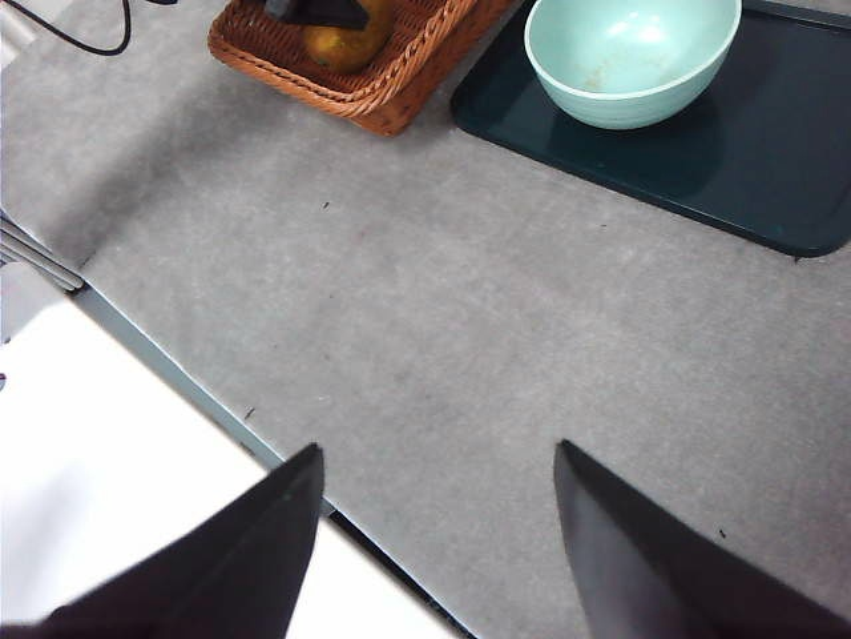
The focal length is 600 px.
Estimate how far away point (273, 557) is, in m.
0.094
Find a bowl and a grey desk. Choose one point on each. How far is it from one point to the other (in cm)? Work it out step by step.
Bowl: pixel (633, 52), depth: about 40.4 cm
Grey desk: pixel (440, 305), depth: about 37.4 cm
Gap across the image: about 21.4 cm
Depth gap = 40.4 - 37.4 = 3.0 cm
Straight-line distance = sqrt(gap across the image^2 + depth gap^2) = sqrt(21.4^2 + 3.0^2) = 21.6 cm
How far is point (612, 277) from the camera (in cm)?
34.8
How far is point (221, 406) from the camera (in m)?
0.393
